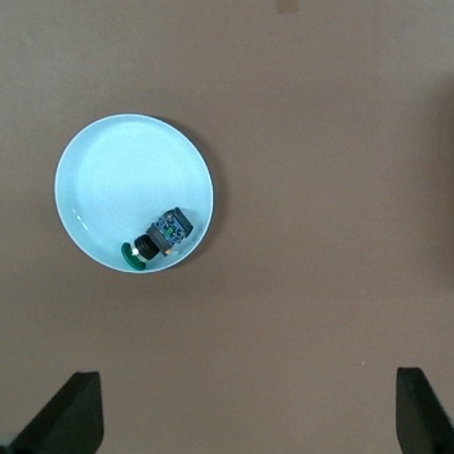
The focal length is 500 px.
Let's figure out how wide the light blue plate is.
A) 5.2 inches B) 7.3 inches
B
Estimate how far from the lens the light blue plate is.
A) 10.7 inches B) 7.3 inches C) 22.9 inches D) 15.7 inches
C
